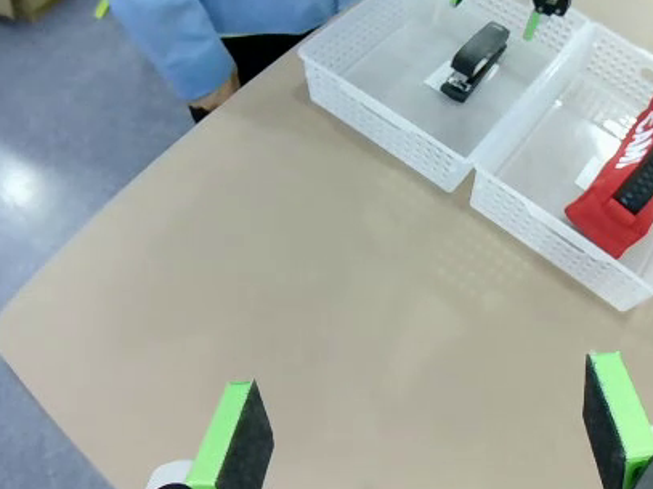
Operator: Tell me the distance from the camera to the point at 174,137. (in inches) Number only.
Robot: 68.4
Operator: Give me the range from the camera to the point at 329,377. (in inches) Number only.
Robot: 19.7
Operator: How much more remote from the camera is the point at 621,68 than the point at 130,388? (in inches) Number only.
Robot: 5.1
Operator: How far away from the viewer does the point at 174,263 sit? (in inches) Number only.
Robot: 21.5
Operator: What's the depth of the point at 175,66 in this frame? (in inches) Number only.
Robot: 24.7
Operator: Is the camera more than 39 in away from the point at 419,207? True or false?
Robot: False.
